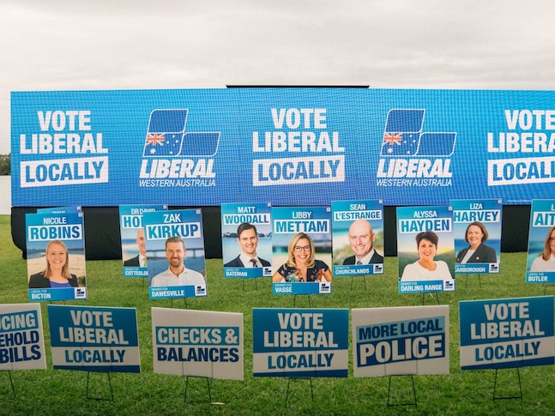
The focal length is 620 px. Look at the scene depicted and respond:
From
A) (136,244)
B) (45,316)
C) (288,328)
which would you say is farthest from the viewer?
(136,244)

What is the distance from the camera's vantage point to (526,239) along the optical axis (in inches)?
575

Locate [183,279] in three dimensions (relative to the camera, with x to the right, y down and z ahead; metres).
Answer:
(-1.31, 0.99, 8.68)

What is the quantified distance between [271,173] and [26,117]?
19.2 feet

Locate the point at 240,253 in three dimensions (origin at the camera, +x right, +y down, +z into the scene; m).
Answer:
(-0.59, 0.73, 10.02)

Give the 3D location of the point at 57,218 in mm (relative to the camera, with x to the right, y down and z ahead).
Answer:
(-3063, 144, 8793)

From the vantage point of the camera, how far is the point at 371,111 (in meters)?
14.4

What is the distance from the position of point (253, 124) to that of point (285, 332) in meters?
9.86

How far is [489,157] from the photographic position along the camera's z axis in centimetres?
1447

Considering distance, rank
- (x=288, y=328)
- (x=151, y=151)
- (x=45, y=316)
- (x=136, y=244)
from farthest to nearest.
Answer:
(x=151, y=151), (x=136, y=244), (x=45, y=316), (x=288, y=328)

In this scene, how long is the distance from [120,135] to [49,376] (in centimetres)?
896

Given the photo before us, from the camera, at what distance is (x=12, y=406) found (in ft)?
18.5

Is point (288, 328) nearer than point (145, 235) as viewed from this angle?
Yes

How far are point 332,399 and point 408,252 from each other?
3.64 m

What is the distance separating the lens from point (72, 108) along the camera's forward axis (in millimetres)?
14646

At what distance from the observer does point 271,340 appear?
5.14 m

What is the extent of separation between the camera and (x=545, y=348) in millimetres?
5208

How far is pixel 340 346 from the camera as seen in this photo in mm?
5118

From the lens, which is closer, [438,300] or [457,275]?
[438,300]

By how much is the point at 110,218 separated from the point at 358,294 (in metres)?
7.33

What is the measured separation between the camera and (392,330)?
16.5 ft

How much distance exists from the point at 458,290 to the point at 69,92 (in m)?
10.00
